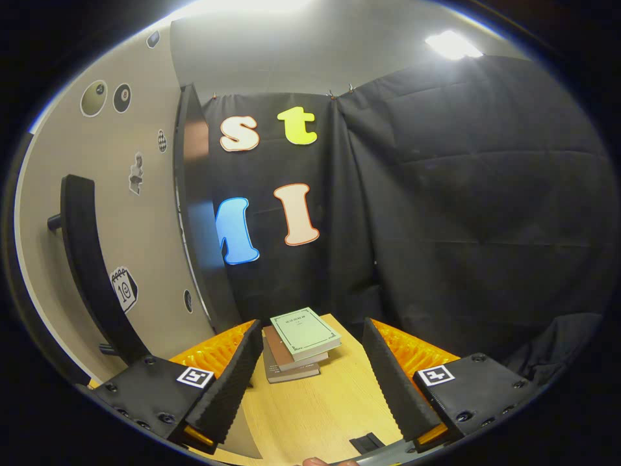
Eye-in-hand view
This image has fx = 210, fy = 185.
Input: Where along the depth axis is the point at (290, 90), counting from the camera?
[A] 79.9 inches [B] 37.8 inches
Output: B
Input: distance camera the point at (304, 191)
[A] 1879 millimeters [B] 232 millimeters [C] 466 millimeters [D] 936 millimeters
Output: D
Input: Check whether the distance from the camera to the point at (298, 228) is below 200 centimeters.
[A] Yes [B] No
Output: A
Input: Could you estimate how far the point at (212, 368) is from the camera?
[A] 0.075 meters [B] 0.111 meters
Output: A
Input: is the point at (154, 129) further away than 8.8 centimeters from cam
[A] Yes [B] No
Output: A
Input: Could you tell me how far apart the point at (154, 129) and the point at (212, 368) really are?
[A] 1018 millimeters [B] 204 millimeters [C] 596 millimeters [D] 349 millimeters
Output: D
